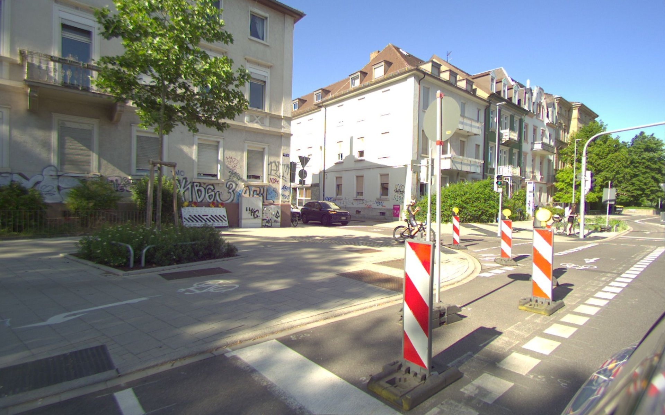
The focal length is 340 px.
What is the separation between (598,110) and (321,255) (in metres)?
67.7

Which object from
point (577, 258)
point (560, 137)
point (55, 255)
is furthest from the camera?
point (560, 137)

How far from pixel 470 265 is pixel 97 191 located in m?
12.6

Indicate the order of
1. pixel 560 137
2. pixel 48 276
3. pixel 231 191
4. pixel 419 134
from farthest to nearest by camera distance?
pixel 560 137 → pixel 419 134 → pixel 231 191 → pixel 48 276

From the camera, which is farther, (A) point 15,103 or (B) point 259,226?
(B) point 259,226

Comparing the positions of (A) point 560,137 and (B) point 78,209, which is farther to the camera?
(A) point 560,137

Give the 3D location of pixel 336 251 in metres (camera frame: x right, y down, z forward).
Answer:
(0.26, 1.37, 10.05)

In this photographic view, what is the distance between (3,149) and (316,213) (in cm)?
1617

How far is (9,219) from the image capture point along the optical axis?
10.3 meters

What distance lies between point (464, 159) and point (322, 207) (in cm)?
1446

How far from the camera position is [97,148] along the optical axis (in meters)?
13.5

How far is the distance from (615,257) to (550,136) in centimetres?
4491

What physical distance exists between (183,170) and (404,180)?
17549 mm

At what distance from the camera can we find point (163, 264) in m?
7.18

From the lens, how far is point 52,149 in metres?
12.6

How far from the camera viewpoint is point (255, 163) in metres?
18.2

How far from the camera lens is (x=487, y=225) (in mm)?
22472

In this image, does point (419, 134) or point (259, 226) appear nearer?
point (259, 226)

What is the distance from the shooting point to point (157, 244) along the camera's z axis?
7.22 metres

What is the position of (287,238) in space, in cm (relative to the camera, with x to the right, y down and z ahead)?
(-156, 127, 1310)

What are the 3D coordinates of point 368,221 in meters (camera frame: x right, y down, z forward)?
(3.13, 1.36, 26.68)

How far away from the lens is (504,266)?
8.66m

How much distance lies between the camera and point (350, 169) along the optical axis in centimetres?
3316
